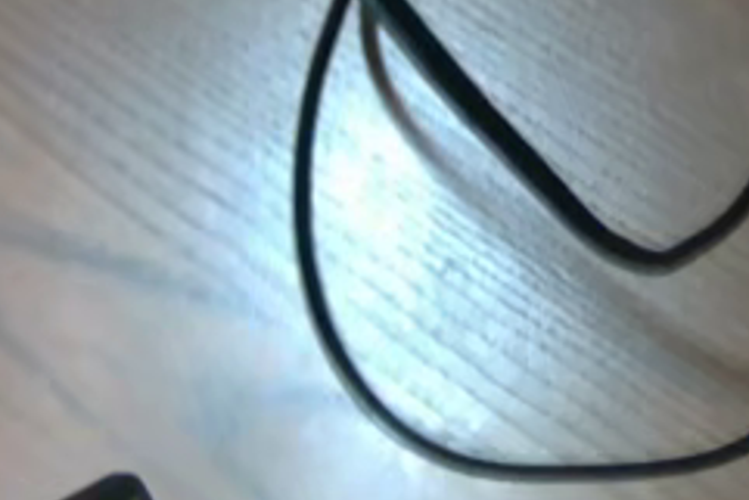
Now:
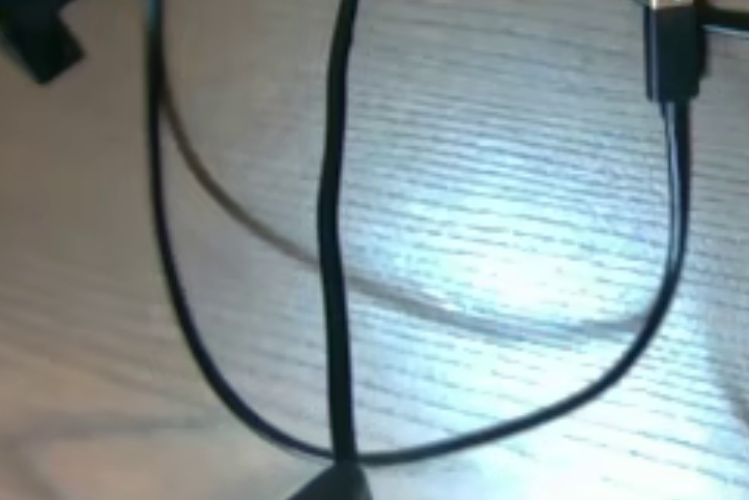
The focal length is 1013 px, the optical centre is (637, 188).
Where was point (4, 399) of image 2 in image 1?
out of view
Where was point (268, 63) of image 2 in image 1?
out of view
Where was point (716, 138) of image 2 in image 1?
out of view
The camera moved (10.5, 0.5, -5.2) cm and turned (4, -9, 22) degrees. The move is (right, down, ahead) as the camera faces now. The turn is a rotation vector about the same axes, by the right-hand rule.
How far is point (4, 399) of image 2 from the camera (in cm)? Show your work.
Same point in image 1: out of view, so can't triangulate
Depth ≈ 37.4 cm
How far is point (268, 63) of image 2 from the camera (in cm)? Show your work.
Same point in image 1: out of view, so can't triangulate
Depth ≈ 31.5 cm
